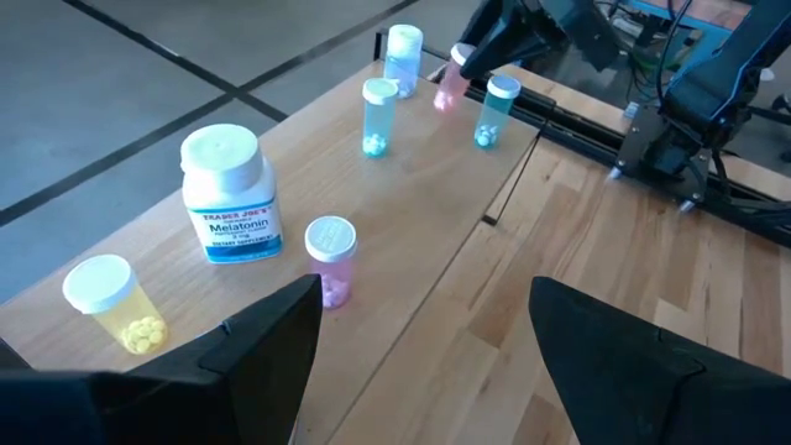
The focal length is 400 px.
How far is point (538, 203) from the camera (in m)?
0.546
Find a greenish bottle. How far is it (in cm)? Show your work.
Position in the image: (494, 110)
Edges: (487, 147), (507, 75)
Size in the image = sqrt((507 - 487)^2 + (147 - 75)^2) = 75 px
True size: about 6.4 cm
Depth = focal length * true size / size in the image = 400 * 6.4 / 75 = 34.1 cm
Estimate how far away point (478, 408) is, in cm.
36.4
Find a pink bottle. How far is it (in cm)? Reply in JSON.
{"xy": [329, 258], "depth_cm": 20.5}
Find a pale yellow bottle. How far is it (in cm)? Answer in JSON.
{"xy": [118, 303], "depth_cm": 18.0}
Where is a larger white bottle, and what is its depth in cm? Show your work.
Position in the image: (229, 199)
Edges: (183, 198), (275, 188)
Size in the image = sqrt((275 - 183)^2 + (198 - 188)^2) = 93 px
True size: about 4.9 cm
Depth = focal length * true size / size in the image = 400 * 4.9 / 93 = 21.1 cm
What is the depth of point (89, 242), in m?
1.322
